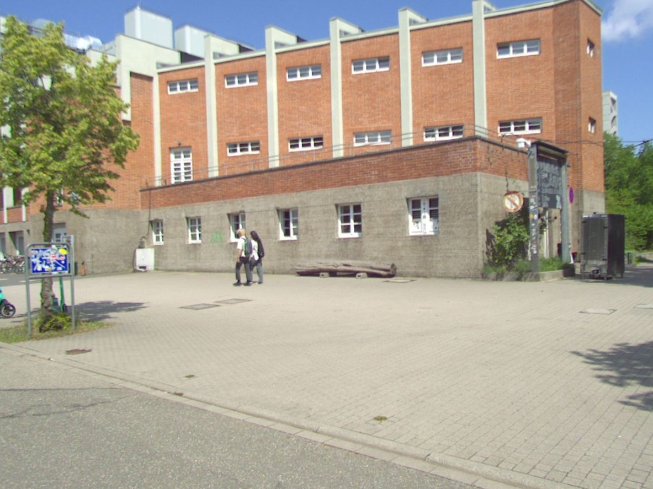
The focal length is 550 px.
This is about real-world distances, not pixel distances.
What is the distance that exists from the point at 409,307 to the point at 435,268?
5926 mm

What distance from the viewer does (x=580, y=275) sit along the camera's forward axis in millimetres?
18143

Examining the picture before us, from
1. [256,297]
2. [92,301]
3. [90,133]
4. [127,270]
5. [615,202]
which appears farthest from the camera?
[615,202]

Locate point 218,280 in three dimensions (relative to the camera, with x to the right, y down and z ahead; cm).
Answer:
(-412, 136, 2095)

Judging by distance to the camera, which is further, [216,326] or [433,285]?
[433,285]

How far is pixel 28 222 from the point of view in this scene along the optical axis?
29.1 m

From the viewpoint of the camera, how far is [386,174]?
18185 millimetres

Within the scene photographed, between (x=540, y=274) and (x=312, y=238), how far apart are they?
817cm

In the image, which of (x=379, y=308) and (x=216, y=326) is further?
(x=379, y=308)

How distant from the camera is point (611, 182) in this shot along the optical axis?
31.9m

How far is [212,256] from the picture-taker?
2403cm

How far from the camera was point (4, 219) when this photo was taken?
3636 centimetres

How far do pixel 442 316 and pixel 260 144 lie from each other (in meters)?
19.0

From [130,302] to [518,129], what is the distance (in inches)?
760

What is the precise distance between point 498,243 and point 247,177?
35.5ft

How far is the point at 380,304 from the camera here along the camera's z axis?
1227 cm

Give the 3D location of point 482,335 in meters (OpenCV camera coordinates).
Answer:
(2.29, 1.30, 8.12)

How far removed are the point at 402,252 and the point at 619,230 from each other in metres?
6.38

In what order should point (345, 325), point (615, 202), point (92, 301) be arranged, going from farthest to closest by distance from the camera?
point (615, 202), point (92, 301), point (345, 325)

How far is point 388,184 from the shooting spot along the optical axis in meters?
18.1

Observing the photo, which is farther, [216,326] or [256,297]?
[256,297]

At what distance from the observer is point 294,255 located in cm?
2093

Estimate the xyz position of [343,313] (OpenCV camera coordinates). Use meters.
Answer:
(0.33, 1.33, 10.95)
